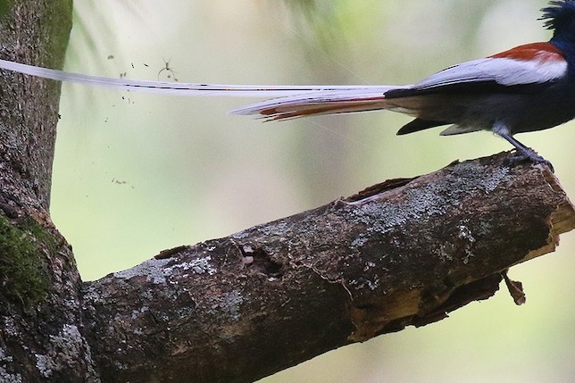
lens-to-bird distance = 66.4 centimetres.
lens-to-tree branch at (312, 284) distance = 51.6 centimetres.
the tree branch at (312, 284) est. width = 5.2 centimetres.
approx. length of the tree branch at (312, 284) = 18.8 centimetres.
